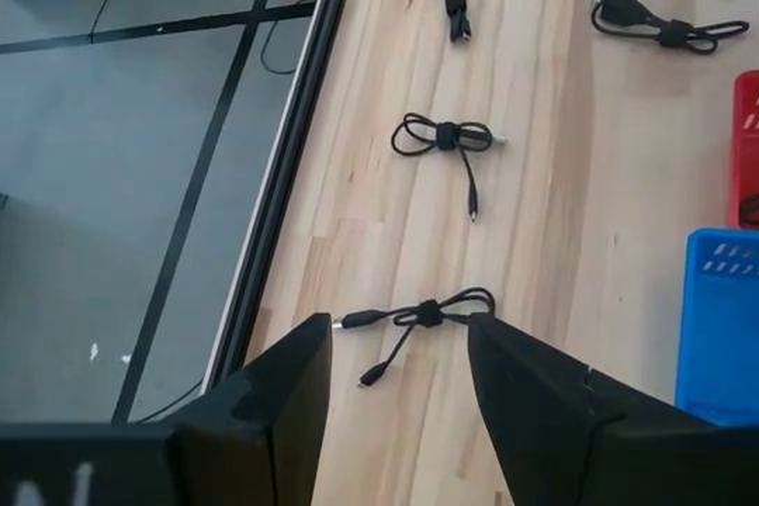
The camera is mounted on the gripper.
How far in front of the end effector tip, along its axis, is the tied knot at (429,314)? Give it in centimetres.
23 cm
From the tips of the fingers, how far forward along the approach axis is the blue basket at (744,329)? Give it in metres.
0.17 m
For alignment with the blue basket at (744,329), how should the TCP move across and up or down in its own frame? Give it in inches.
right 9 in and down 4 in
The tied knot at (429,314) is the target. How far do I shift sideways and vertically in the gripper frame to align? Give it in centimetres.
right 4 cm and down 11 cm
